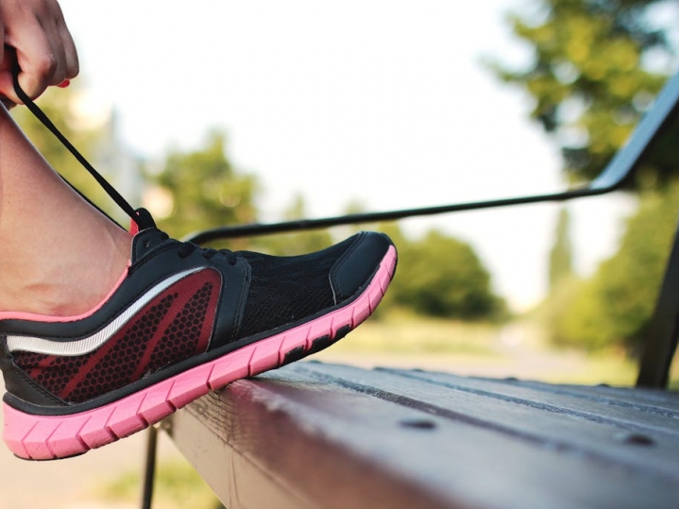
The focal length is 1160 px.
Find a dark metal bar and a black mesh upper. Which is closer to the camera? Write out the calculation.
Dark metal bar: pixel (379, 215), depth ≈ 114.2 cm
Black mesh upper: pixel (288, 288), depth ≈ 76.4 cm
Depths: 76.4 < 114.2
Closer: black mesh upper
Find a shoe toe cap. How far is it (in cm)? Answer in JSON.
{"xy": [358, 263], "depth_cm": 78.2}
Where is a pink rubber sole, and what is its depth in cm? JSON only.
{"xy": [178, 386], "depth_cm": 73.3}
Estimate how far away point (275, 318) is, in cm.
75.3
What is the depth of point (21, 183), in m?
0.737
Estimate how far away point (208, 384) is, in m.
0.729
